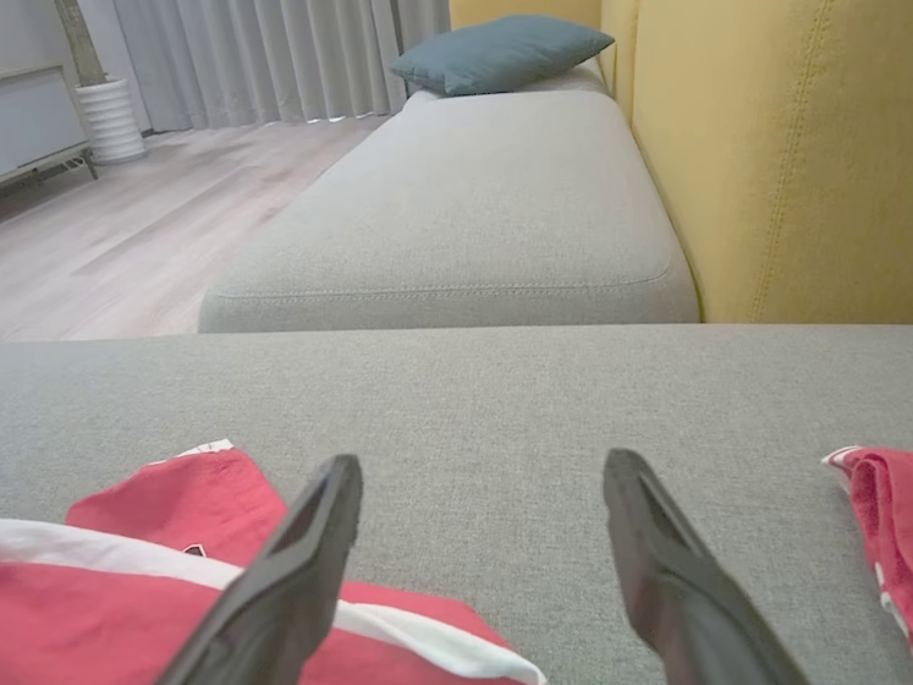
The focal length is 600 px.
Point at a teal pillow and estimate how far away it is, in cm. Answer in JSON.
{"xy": [513, 51], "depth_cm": 151.3}
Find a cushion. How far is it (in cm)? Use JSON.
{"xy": [480, 415], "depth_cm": 34.5}
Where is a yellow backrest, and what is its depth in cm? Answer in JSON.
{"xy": [909, 97], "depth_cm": 41.5}
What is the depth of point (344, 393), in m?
0.380
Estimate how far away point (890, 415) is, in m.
0.322
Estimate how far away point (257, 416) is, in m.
0.366
